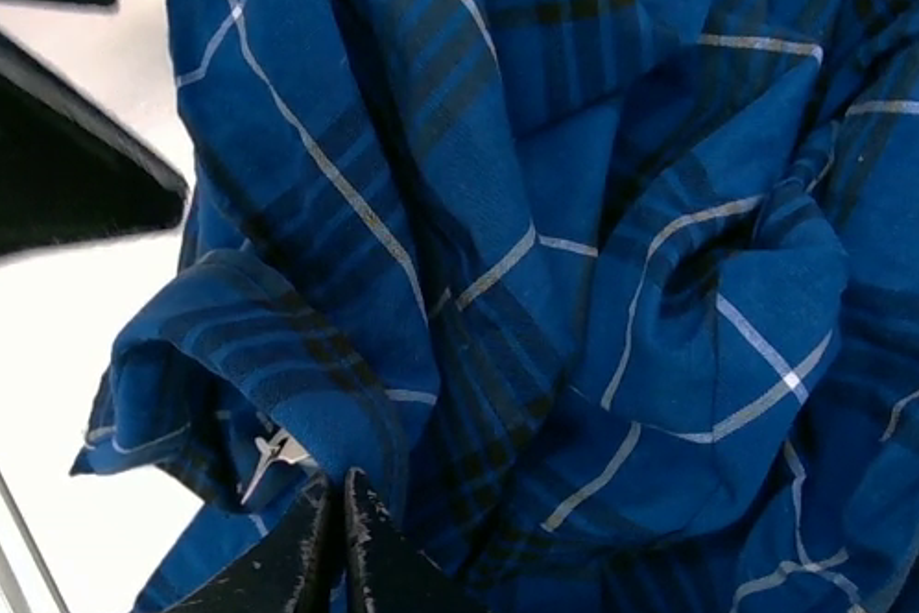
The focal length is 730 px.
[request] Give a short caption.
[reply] Gripper over crumpled blue cloth
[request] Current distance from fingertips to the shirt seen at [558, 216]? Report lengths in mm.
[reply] 122
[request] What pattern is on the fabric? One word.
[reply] Plaid
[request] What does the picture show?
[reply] A crumpled blue plaid cloth, possibly a shirt, lies on a white surface with dark gripper jaws at the bottom edge.
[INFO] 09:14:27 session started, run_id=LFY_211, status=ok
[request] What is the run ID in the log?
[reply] The run ID is LFY_211.
